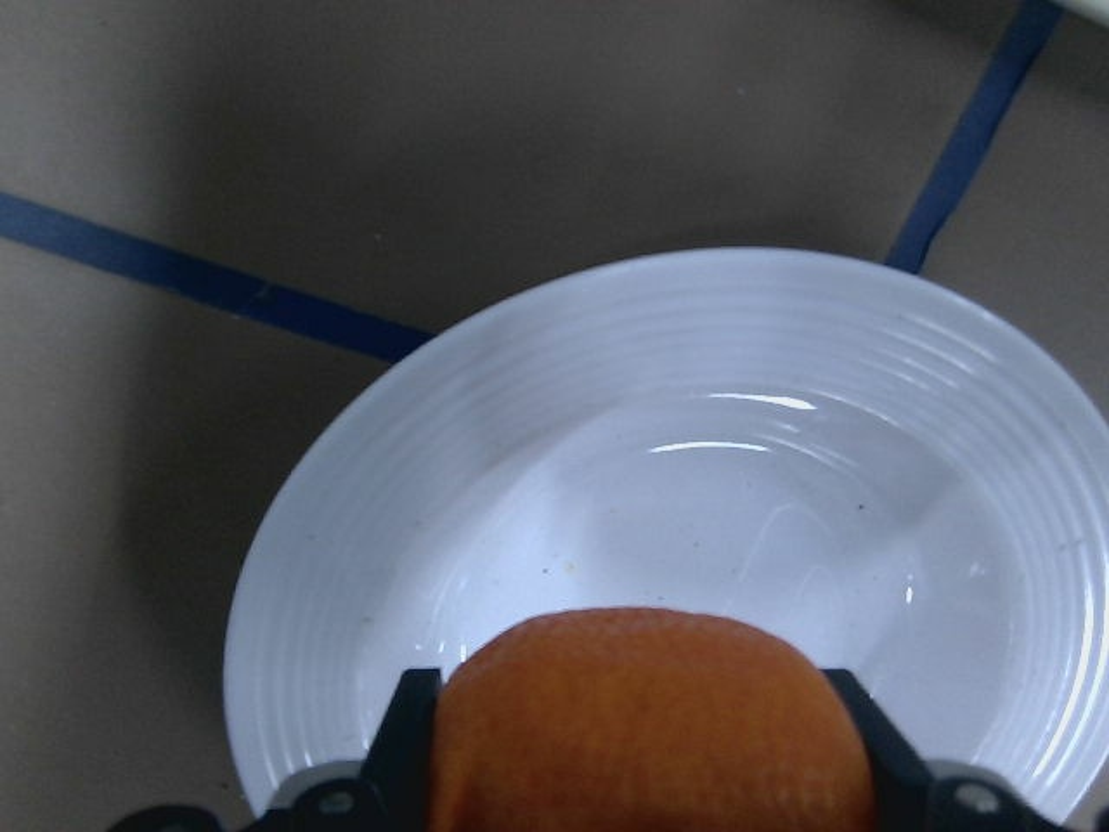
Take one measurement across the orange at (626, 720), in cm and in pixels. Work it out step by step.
Physical size: about 6.9 cm
Edges: (435, 720), (849, 720)
Size in the image = 849 - 435 = 414 px
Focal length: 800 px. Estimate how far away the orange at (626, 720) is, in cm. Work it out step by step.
Distance = focal length * physical size / size in the image = 800 * 6.9 / 414 = 13.3 cm
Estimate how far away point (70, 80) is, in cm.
16.2
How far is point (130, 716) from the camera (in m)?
0.22
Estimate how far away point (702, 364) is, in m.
0.17
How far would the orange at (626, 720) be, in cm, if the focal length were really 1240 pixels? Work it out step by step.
Distance = focal length * physical size / size in the image = 1240 * 6.9 / 414 = 20.7 cm
